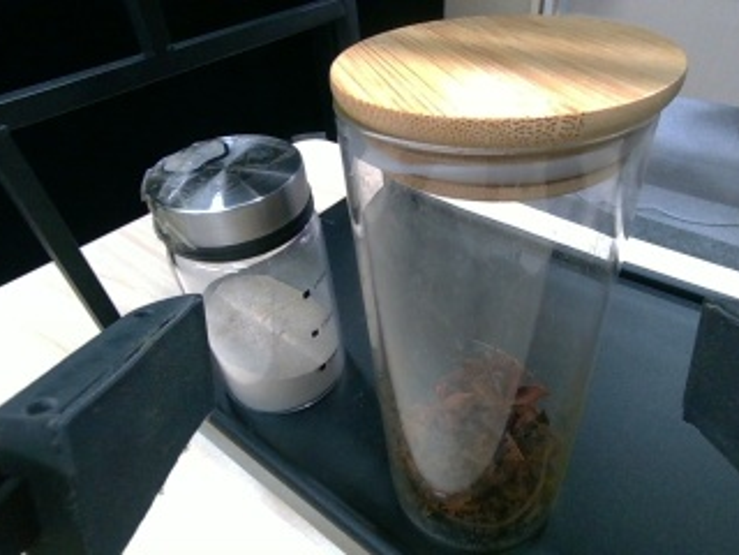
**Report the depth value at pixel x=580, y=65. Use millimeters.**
87 mm.

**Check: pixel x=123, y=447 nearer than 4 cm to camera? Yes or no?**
No.

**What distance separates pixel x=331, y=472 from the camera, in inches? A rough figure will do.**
8 in.

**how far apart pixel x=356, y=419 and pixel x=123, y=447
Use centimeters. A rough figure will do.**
17 cm.

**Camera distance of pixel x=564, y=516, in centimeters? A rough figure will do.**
18 cm.

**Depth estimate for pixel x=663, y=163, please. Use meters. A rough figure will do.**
1.70 m.

